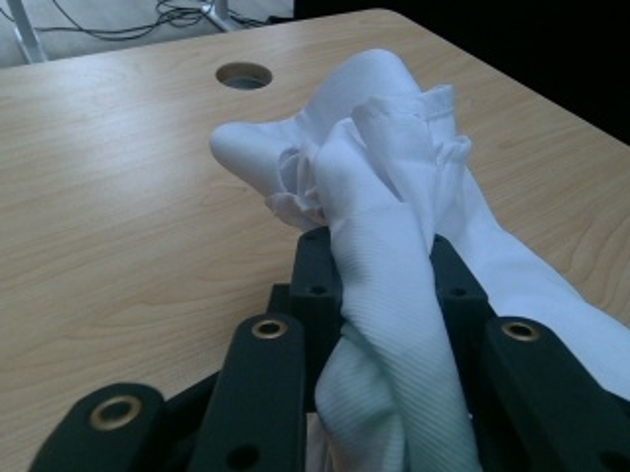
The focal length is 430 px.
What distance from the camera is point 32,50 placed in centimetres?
152.8

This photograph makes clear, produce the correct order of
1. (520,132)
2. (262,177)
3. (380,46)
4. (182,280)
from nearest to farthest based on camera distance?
(262,177), (182,280), (520,132), (380,46)

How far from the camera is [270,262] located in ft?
0.791

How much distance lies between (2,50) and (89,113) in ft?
5.595

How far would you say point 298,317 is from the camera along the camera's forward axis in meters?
0.080

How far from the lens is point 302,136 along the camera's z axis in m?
0.160

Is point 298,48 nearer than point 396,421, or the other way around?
point 396,421

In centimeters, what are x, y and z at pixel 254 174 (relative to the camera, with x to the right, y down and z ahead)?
(-2.2, -2.3, 15.6)

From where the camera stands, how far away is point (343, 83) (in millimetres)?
147

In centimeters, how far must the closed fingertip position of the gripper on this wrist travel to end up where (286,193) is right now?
4.3

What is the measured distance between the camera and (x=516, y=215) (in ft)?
0.953

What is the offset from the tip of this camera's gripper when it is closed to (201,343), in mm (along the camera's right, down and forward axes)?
(-69, 45, 93)

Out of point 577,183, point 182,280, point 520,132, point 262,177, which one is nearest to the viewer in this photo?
point 262,177

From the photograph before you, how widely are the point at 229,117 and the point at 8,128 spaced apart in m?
0.149

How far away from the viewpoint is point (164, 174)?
0.924ft

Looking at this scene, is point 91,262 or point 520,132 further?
point 520,132

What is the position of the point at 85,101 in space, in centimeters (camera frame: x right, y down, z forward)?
(-17.3, -10.2, 32.7)

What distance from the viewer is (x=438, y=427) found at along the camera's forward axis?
68 mm

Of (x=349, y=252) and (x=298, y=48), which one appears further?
(x=298, y=48)

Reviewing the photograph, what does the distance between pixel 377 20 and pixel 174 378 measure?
18.30 inches

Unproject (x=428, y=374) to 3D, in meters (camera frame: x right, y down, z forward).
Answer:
(0.019, 0.023, 0.071)

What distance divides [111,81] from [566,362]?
382 mm

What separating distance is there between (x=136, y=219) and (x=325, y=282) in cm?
20.1

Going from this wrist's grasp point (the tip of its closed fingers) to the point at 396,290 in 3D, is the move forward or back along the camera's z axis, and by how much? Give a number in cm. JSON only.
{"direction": "back", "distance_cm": 3.3}

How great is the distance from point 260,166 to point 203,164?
154 mm

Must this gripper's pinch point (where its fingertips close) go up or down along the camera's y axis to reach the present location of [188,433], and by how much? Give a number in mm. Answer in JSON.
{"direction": "down", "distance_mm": 25}

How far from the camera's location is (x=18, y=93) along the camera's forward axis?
1.068 feet
